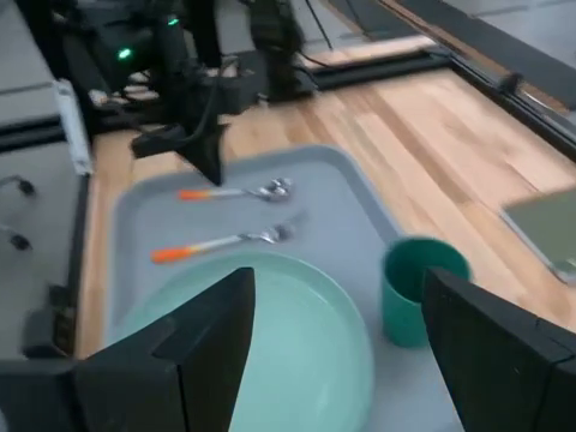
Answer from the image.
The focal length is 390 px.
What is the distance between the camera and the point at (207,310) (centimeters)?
It's about 7.6 cm away.
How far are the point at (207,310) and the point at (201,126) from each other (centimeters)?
About 40.6 cm.
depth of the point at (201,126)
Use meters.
Maybe 0.454 m.
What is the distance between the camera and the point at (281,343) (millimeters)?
It's about 410 mm away.
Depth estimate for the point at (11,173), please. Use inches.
Estimated at 85.8 in.
